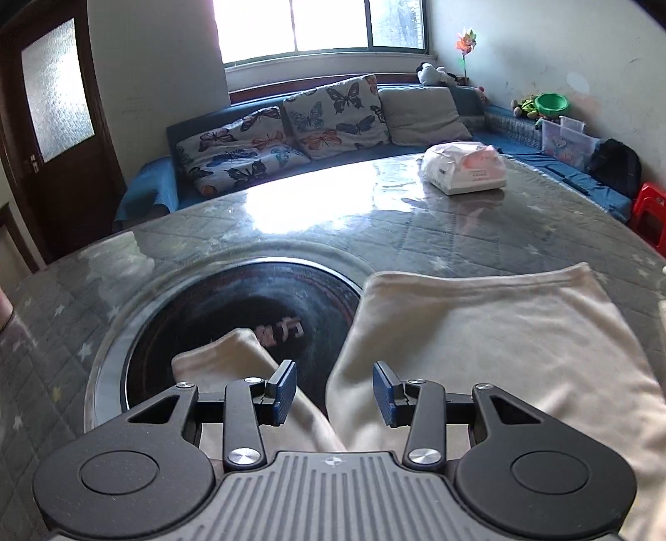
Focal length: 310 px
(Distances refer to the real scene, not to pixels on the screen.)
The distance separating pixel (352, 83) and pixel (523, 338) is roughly 184 centimetres.
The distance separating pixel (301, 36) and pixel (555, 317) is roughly 277 centimetres.
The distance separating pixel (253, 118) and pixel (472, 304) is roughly 164 centimetres.
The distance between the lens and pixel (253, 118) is 145 centimetres.
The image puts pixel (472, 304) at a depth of 24 centimetres.
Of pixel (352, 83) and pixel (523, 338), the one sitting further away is pixel (352, 83).
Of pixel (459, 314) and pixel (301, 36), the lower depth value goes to pixel (459, 314).
